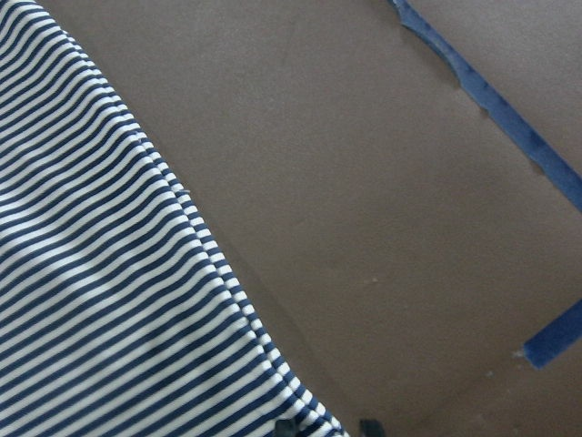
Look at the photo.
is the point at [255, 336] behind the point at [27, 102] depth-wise No.
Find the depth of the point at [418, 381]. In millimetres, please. Approximately 159mm.
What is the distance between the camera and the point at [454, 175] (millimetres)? Approximately 177mm.
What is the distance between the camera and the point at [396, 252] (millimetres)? Approximately 172mm.
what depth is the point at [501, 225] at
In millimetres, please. Approximately 170mm.
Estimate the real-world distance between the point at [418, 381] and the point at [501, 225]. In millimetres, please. Approximately 70mm.
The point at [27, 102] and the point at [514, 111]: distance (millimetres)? Approximately 228mm.
